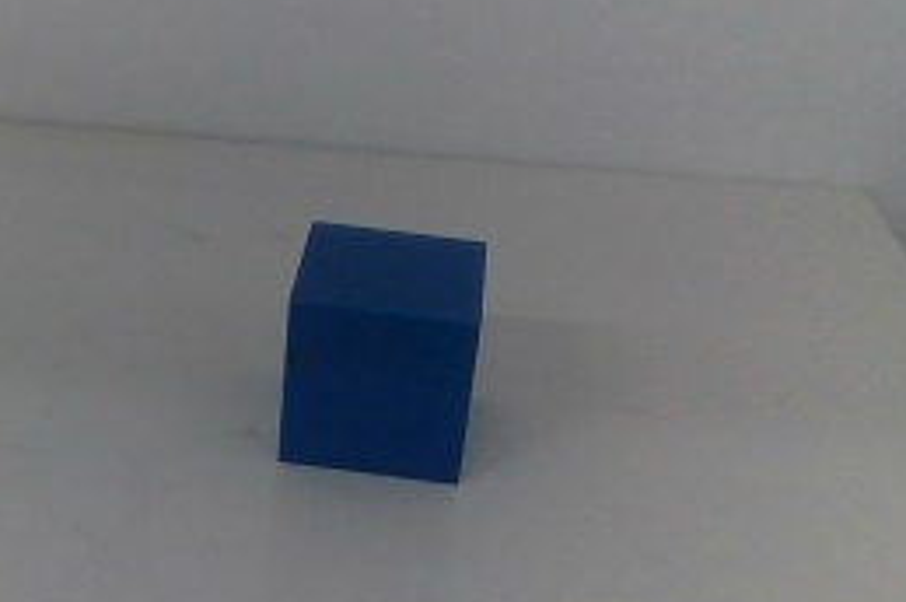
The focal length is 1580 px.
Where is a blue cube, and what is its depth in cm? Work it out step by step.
Position in the image: (390, 288)
Endpoints: (366, 469), (395, 232)
Size in the image = √((395 − 366)² + (469 − 232)²) = 239 px
True size ≈ 7.0 cm
Distance from the camera = focal length × true size ÷ size in the image = 1580 × 7.0 ÷ 239 = 46.3 cm
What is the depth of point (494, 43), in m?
0.63
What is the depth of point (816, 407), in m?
0.49
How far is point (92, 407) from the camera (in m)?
0.46
